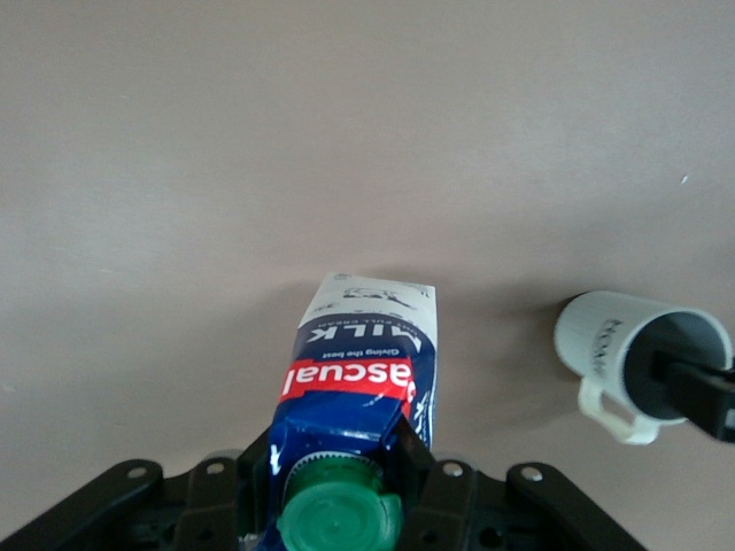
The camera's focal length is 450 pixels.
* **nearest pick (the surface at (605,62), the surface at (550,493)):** surface at (550,493)
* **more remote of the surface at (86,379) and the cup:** surface at (86,379)
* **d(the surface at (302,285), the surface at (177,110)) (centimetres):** 17.0
